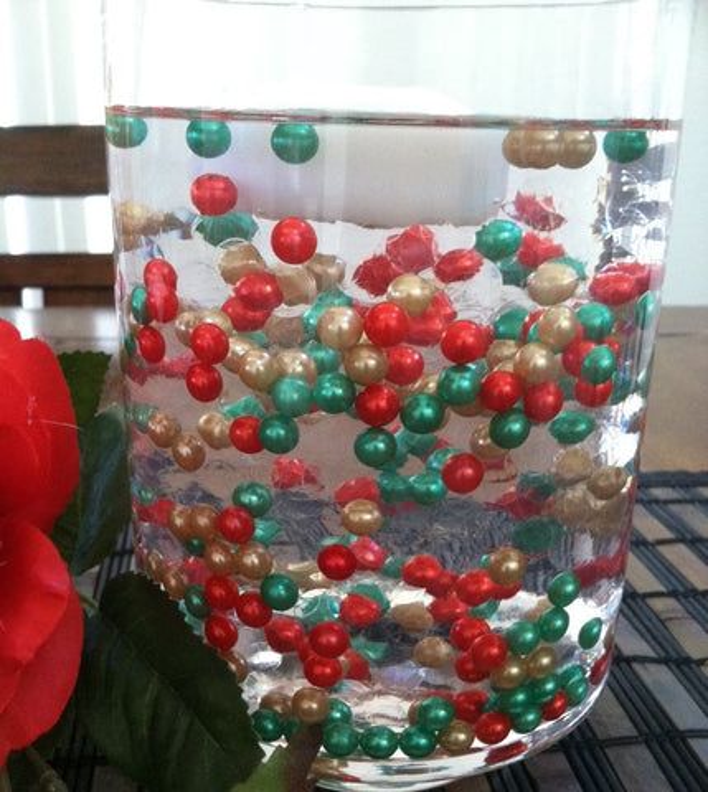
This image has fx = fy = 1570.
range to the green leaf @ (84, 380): 13.9 inches
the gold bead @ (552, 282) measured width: 0.4 inches
